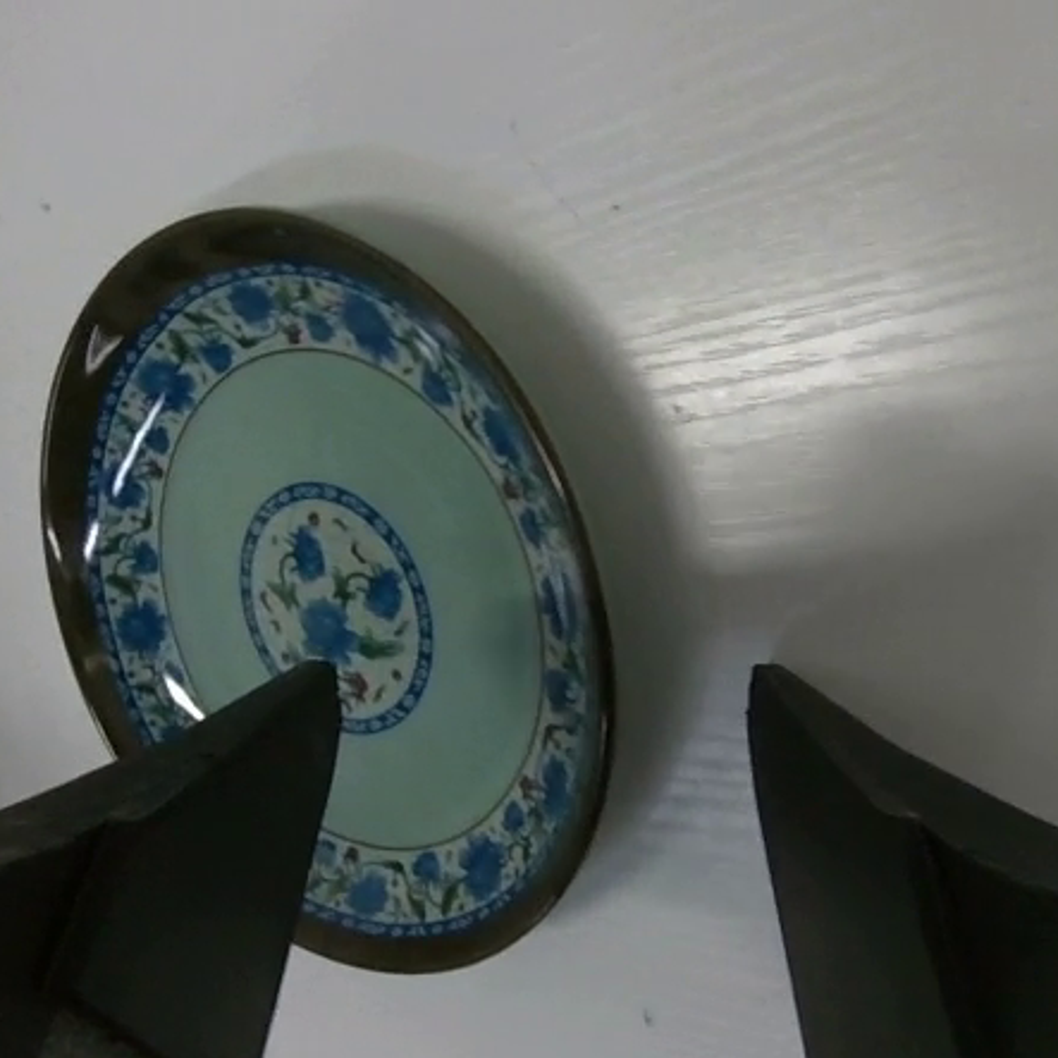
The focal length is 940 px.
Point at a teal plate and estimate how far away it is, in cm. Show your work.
Pixel: (299, 466)
Edges: (179, 225), (474, 961)
Span in pixels = √((474 - 179)² + (961 - 225)²) = 793 px
Real span ≈ 14.8 cm
Distance = focal length · real span / span in pixels = 940 · 14.8 / 793 = 17.5 cm
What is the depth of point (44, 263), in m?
0.220
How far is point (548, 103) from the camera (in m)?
0.144
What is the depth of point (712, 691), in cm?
15.3
